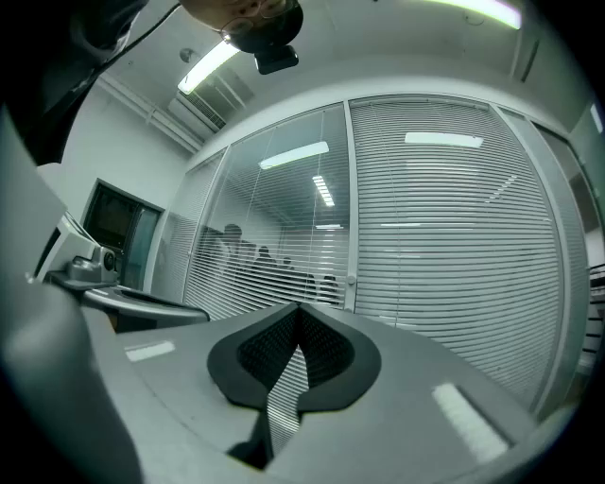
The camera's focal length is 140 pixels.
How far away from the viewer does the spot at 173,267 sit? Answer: roughly 93.2 centimetres
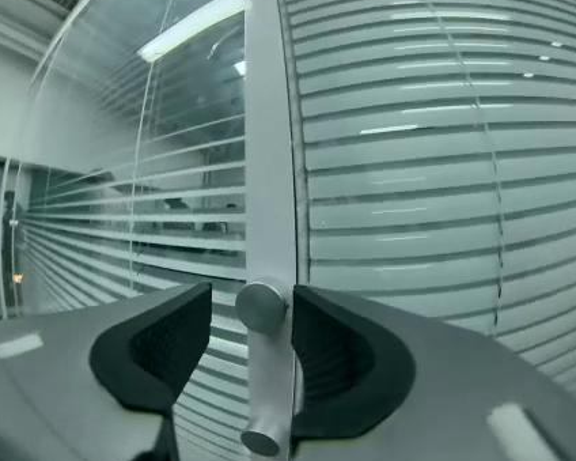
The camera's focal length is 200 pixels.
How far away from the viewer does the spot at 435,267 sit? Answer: roughly 11.7 centimetres
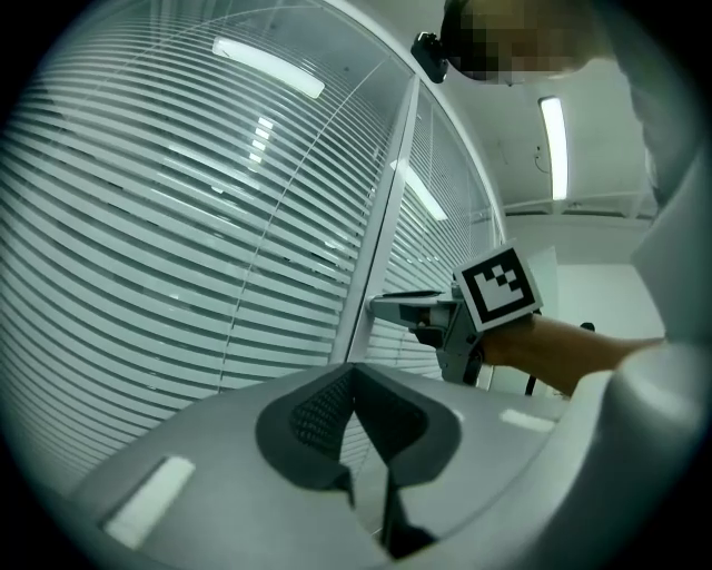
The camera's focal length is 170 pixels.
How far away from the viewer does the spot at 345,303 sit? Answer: roughly 26.6 centimetres
